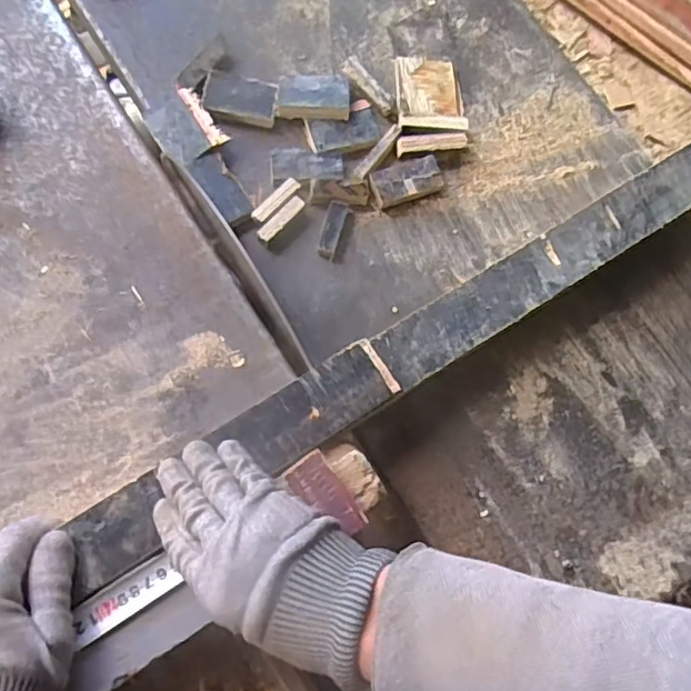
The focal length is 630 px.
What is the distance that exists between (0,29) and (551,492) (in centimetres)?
62.0

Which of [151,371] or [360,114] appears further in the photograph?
[360,114]

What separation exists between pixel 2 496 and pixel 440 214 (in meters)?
0.424

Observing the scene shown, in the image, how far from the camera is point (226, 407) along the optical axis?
20.00 inches

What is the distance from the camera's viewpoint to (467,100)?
0.596m

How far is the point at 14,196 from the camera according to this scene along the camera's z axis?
20.68 inches

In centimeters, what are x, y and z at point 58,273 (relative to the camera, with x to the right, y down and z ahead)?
(-23.6, -5.9, 51.8)

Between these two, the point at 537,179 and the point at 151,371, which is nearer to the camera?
the point at 151,371

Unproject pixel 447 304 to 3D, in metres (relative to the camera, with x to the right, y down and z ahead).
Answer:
(0.082, -0.033, 0.507)

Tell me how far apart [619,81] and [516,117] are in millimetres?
1118

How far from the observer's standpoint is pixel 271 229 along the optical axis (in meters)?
0.529

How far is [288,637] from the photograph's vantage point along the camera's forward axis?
35.0 centimetres

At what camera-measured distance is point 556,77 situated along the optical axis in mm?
617

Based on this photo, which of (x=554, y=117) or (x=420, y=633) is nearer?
(x=420, y=633)

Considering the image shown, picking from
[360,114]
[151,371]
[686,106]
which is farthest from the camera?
[686,106]

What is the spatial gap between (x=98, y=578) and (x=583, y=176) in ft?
1.737

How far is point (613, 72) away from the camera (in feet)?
4.958

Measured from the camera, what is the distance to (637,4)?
58.16 inches

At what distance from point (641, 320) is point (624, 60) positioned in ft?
4.000

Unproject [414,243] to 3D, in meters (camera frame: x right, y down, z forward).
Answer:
(0.061, -0.090, 0.558)

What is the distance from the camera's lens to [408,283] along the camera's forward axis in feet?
1.804

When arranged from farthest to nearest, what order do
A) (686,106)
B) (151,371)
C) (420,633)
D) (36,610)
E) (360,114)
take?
(686,106) → (360,114) → (151,371) → (36,610) → (420,633)

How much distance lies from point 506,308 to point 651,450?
0.591ft
